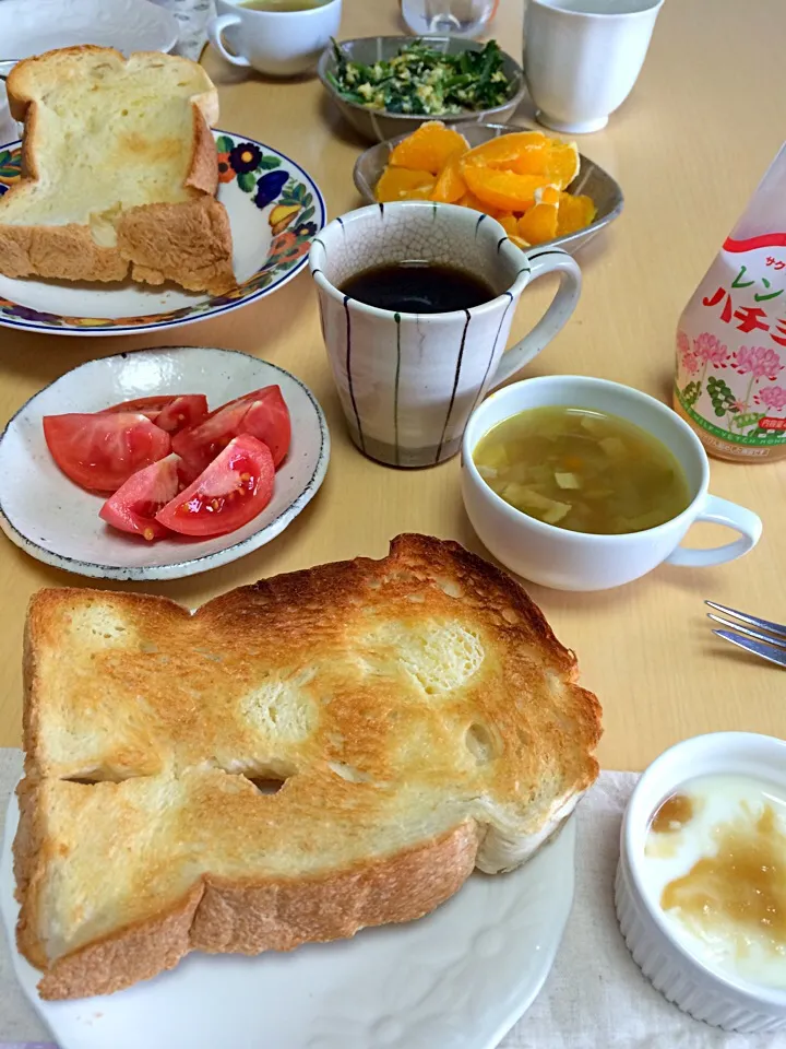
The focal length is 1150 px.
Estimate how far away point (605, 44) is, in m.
0.628
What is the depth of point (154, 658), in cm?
38.5
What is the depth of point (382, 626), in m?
0.399
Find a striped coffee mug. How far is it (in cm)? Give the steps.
Position in the image: (427, 351)
Edge pixels: (372, 458), (475, 211)
Apparent span = sqrt((475 - 372)^2 + (458 - 211)^2) = 268 px
True span: about 10.4 cm
Depth = focal length * true span / apparent span = 1150 * 10.4 / 268 = 44.6 cm
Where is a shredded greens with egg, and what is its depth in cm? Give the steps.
Position in the image: (424, 81)
Edge pixels: (330, 81), (509, 81)
Apparent span = 509 - 330 = 179 px
True span: about 10.2 cm
Depth = focal length * true span / apparent span = 1150 * 10.2 / 179 = 65.5 cm
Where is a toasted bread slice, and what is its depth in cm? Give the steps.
Position in the image: (307, 715)
Edge pixels: (14, 846), (573, 671)
Apparent span = sqrt((573 - 14)^2 + (846 - 671)^2) = 586 px
True span: about 18.4 cm
Depth = focal length * true span / apparent span = 1150 * 18.4 / 586 = 36.1 cm
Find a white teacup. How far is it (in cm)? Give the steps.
Position in the image: (584, 547)
Edge pixels: (462, 464), (759, 534)
Apparent span = sqrt((759 - 462)^2 + (534 - 464)^2) = 305 px
True span: about 10.8 cm
Depth = focal length * true span / apparent span = 1150 * 10.8 / 305 = 40.7 cm
